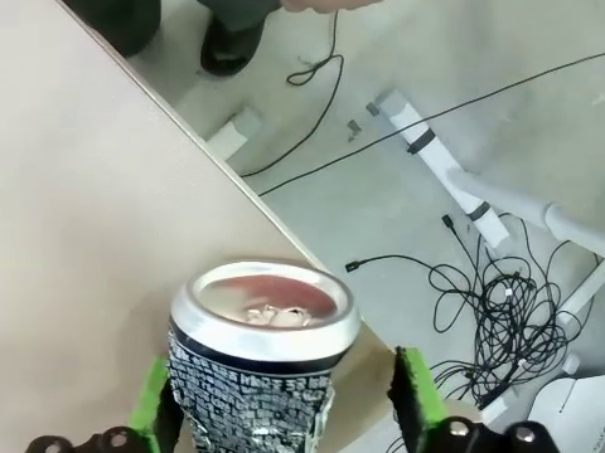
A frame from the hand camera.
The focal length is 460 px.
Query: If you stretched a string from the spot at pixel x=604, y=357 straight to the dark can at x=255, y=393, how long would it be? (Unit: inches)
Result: around 61.7 inches
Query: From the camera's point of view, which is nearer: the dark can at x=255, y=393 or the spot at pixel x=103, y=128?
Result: the dark can at x=255, y=393
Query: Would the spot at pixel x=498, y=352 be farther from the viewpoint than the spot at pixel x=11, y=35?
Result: yes
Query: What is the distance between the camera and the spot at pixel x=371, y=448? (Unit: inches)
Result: around 47.7 inches
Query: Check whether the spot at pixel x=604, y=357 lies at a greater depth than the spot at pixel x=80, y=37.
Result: yes
